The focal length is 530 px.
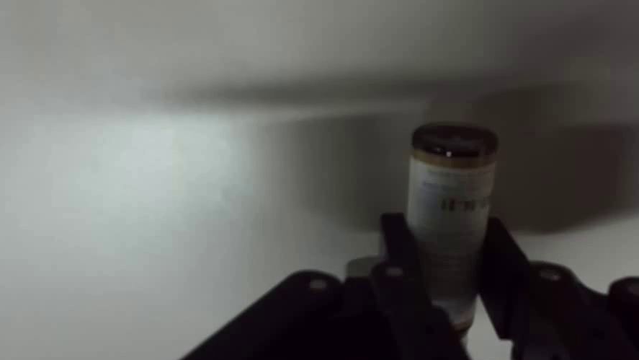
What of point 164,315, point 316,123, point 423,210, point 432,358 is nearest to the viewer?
point 432,358

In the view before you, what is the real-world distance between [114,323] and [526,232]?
0.15 metres

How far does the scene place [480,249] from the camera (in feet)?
0.50

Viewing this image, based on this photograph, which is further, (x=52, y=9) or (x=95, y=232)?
(x=95, y=232)

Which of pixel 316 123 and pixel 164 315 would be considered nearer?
pixel 316 123

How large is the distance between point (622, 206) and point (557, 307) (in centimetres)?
9.5

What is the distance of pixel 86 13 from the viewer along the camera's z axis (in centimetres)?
15.7

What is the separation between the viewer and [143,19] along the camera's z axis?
0.517 ft

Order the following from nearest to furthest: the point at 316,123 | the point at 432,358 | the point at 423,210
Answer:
1. the point at 432,358
2. the point at 423,210
3. the point at 316,123

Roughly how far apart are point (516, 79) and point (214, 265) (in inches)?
4.64

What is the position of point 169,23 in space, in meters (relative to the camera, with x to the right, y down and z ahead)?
(-0.043, -0.046, 0.158)

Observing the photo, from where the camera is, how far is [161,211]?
0.584ft

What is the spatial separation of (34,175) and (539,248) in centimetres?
17.1

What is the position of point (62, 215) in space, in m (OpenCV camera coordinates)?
(-0.084, 0.012, 0.178)

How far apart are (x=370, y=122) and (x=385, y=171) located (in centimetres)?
1.7

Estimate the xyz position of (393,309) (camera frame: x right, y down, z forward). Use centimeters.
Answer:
(1.5, 2.6, 10.4)

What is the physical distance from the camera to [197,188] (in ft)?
0.57

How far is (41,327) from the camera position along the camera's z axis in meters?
0.19

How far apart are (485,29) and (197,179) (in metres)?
0.10

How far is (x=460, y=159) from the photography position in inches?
5.46

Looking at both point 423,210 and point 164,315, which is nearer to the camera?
point 423,210

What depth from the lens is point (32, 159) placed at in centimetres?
17.1

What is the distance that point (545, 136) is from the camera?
0.17 meters
